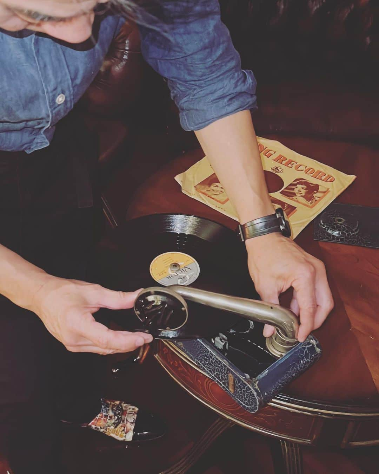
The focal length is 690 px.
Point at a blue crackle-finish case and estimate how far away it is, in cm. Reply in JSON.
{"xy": [242, 380], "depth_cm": 91.6}
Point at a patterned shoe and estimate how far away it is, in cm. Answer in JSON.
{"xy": [127, 422], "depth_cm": 135.8}
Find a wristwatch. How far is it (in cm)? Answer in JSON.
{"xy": [265, 226], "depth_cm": 106.6}
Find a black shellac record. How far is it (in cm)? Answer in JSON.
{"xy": [188, 242], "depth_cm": 114.7}
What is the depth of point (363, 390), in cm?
100.6
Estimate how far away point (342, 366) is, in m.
1.026
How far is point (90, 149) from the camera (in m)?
1.221
